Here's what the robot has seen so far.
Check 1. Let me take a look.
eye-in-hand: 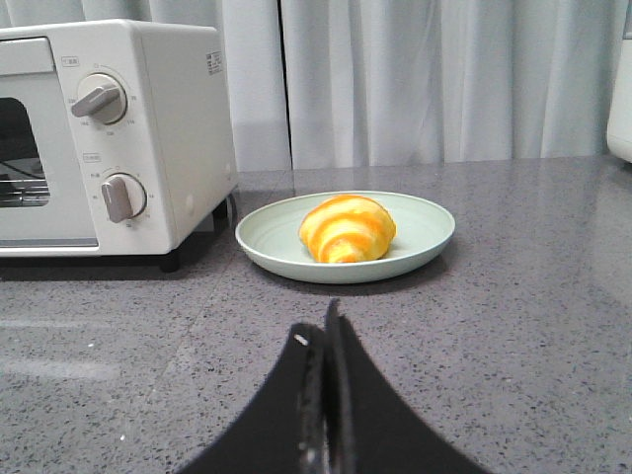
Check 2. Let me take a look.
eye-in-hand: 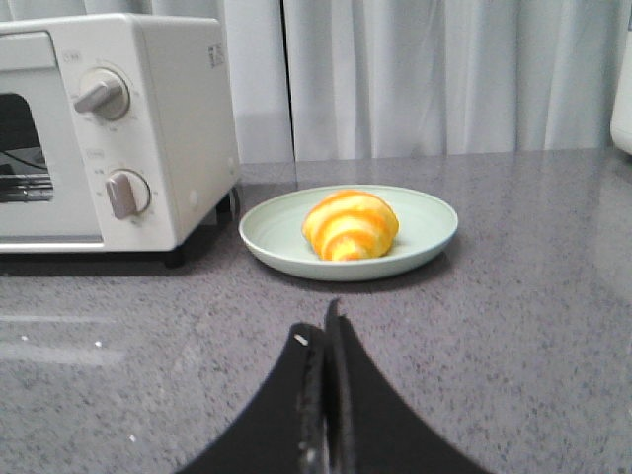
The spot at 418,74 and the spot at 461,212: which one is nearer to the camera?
The spot at 461,212 is in front.
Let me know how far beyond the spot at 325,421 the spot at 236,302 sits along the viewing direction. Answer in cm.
Around 27.2 centimeters, I think.
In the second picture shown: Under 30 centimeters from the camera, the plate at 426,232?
no
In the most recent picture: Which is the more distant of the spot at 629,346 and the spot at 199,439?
The spot at 629,346, it's more distant.
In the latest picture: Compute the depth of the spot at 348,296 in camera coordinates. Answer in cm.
Somewhere near 36.6 centimeters.
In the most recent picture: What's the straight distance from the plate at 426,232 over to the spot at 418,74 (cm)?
Looks like 35.1 centimeters.
